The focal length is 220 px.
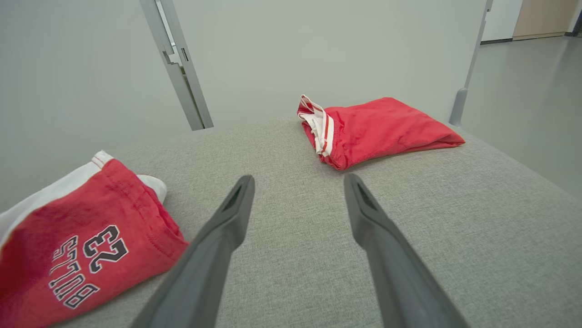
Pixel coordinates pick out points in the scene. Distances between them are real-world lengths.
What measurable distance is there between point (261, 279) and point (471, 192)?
0.793 ft

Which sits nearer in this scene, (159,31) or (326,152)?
(326,152)

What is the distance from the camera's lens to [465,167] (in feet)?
0.91

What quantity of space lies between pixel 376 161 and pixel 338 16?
1.865 feet

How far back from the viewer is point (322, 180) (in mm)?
279

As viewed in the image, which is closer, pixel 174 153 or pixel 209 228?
pixel 209 228

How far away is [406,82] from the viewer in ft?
2.67

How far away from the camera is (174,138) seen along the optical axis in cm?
44.2

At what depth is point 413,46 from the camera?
74.6 centimetres

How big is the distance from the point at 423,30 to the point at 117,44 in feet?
3.05

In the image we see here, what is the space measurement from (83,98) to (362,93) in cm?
90.5

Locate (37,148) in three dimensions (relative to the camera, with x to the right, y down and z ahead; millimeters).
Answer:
(-852, -50, 717)

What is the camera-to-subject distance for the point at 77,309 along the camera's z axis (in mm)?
170

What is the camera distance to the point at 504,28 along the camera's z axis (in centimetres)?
299.6

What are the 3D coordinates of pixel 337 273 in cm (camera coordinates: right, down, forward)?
(4.0, 9.4, 19.1)

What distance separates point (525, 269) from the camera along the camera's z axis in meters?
0.18

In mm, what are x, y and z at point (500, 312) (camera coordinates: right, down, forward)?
(157, 112, 159)

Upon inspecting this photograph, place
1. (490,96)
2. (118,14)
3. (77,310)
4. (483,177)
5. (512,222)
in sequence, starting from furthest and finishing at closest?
(490,96) → (118,14) → (483,177) → (512,222) → (77,310)

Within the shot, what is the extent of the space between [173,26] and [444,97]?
0.98m

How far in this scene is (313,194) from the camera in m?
0.26

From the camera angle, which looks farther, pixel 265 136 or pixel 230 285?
pixel 265 136

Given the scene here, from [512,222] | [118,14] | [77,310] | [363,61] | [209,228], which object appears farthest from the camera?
[363,61]

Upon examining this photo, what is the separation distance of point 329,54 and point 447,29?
0.41 meters
